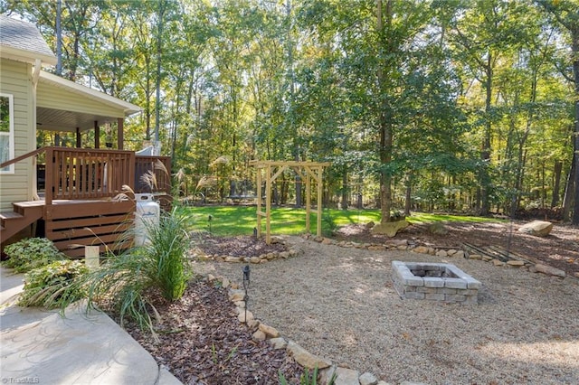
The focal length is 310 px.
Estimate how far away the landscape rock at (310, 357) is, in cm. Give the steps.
Endpoints: (287, 343), (329, 366)
True size ≈ 37.7 cm
Size in pixels = sqrt((329 - 287)^2 + (366 - 343)^2) = 48 px
Distance = focal length * true size / size in pixels = 310 * 37.7 / 48 = 243.5 cm
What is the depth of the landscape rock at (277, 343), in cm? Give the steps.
Endpoints: (269, 343), (287, 343)
True size ≈ 14.9 cm
Size in pixels = 287 - 269 = 18 px
Distance = focal length * true size / size in pixels = 310 * 14.9 / 18 = 256.6 cm
